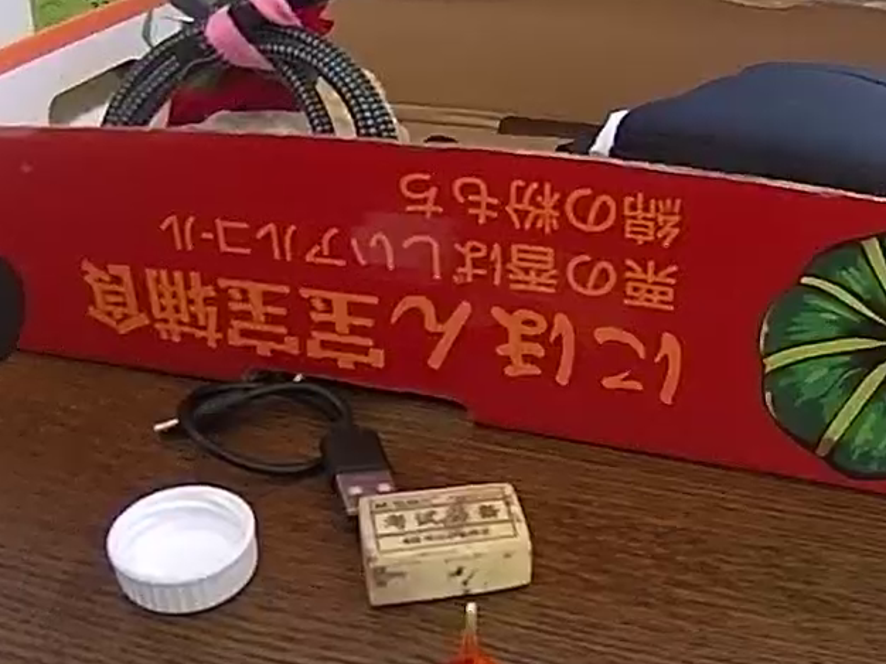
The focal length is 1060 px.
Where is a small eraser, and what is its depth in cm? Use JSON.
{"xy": [429, 542], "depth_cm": 19.8}
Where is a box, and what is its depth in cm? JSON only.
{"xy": [681, 313], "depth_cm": 21.4}
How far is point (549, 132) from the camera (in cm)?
42.9
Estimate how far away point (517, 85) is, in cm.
42.7
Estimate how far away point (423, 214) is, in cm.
21.8
